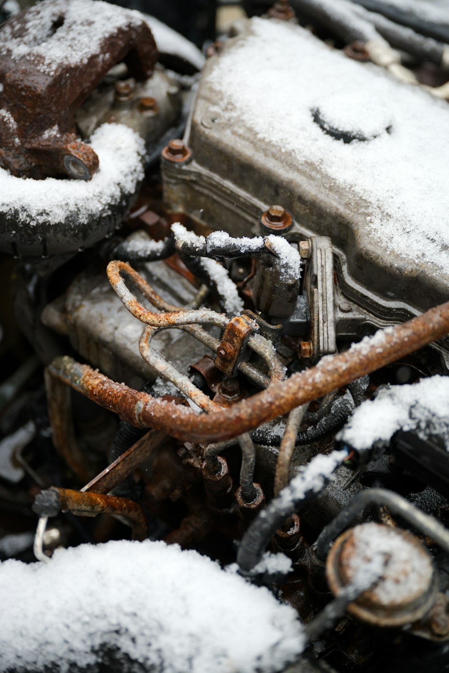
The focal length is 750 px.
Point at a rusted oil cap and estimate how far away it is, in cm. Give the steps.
Position in the image: (396, 578)
Edges: (339, 536), (428, 609)
Size in pixels = sqrt((428 - 339)^2 + (609 - 536)^2) = 115 px
Physical size: about 7.7 cm
Distance = focal length * physical size / size in pixels = 750 * 7.7 / 115 = 50.2 cm
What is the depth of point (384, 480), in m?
0.662
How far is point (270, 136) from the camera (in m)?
0.774
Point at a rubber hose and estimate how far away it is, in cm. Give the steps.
Position in the image: (307, 434)
Edges: (254, 443), (347, 419)
Size in pixels = sqrt((347 - 254)^2 + (443 - 419)^2) = 96 px
Physical size: about 8.6 cm
Distance = focal length * physical size / size in pixels = 750 * 8.6 / 96 = 67.2 cm
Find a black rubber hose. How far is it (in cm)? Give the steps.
Position in the image: (286, 507)
Edges: (238, 563), (343, 450)
Size in pixels = sqrt((343 - 238)^2 + (563 - 450)^2) = 154 px
Physical size: about 11.2 cm
Distance = focal length * physical size / size in pixels = 750 * 11.2 / 154 = 54.5 cm
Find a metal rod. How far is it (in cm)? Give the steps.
Position in the image: (288, 447)
Edges: (275, 495), (301, 404)
Size in pixels = sqrt((301 - 275)^2 + (495 - 404)^2) = 95 px
Physical size: about 7.4 cm
Distance = focal length * physical size / size in pixels = 750 * 7.4 / 95 = 58.4 cm
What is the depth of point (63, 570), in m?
0.593
